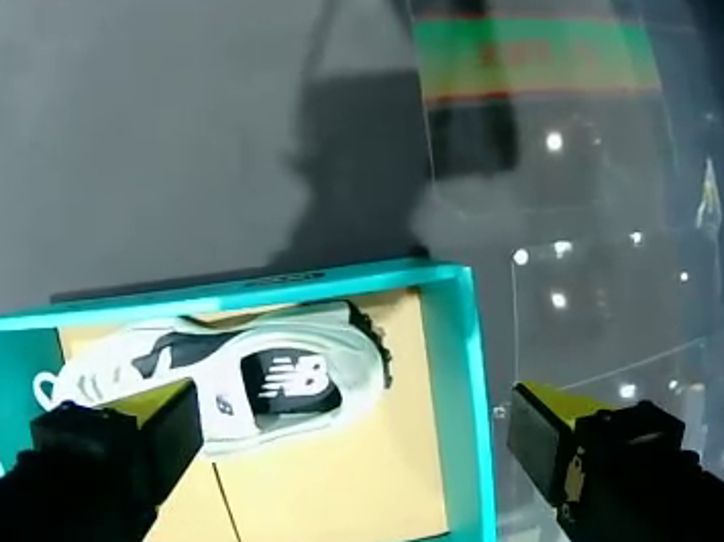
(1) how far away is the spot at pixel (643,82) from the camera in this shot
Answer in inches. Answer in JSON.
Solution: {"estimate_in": 14.7}
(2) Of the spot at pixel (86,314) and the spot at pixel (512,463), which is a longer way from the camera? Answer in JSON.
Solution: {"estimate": "spot at pixel (512,463)"}
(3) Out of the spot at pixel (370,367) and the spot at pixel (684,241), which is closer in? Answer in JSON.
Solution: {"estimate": "spot at pixel (370,367)"}
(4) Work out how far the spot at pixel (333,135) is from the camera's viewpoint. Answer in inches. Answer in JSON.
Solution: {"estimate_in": 14.2}
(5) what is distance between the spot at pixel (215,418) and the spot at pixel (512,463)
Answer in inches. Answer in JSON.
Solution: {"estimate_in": 11.6}
